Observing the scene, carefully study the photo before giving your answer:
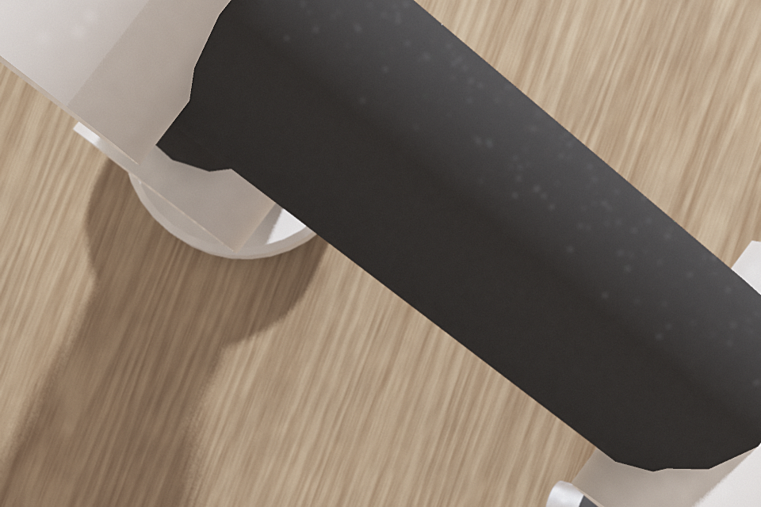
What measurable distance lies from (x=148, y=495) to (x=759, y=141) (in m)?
0.374

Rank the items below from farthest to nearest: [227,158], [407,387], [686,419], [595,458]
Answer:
[407,387], [595,458], [686,419], [227,158]

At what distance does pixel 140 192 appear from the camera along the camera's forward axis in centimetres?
99.5

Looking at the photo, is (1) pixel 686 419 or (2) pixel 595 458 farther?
(2) pixel 595 458

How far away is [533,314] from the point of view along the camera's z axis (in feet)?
1.862

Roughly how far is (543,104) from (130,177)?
222 mm

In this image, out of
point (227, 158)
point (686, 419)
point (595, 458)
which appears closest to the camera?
point (227, 158)

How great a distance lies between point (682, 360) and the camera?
0.582 meters

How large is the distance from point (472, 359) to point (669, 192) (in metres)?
0.138

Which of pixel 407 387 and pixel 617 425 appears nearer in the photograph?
pixel 617 425

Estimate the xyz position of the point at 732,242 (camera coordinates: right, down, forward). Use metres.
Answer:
(0.187, -0.006, 1.026)

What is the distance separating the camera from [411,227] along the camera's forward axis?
0.550 m

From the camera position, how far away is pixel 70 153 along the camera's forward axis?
1.029 meters

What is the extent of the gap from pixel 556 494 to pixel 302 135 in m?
0.469

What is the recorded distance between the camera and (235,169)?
1.829 ft

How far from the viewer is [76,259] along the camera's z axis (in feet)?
3.364

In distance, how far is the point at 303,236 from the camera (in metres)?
0.994

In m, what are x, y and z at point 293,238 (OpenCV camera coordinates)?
(-0.045, -0.008, 0.993)

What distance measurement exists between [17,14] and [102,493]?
0.565 meters

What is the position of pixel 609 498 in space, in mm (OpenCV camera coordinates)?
(73, 78, 614)

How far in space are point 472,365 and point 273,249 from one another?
0.407 feet

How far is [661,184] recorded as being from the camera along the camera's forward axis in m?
1.028
